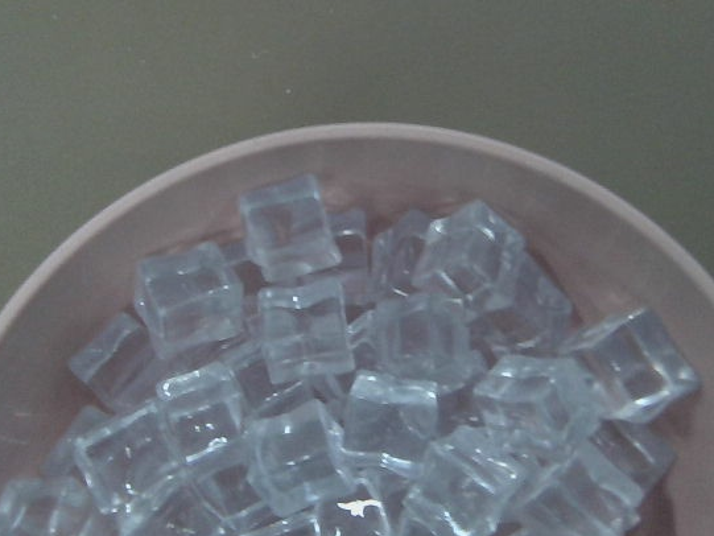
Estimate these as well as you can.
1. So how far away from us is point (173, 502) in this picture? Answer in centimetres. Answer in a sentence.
The camera is separated from point (173, 502) by 16.6 centimetres.
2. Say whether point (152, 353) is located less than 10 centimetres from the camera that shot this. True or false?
False
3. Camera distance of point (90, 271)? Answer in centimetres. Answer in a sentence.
The distance from the camera to point (90, 271) is 15.4 centimetres.
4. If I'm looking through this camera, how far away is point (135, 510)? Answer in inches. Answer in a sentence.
Measured from the camera, point (135, 510) is 6.5 inches away.
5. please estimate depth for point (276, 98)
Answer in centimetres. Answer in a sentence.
From the lens, point (276, 98) is about 23.7 centimetres away.
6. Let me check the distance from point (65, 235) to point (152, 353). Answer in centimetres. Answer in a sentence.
Point (65, 235) and point (152, 353) sit about 9.2 centimetres from each other.
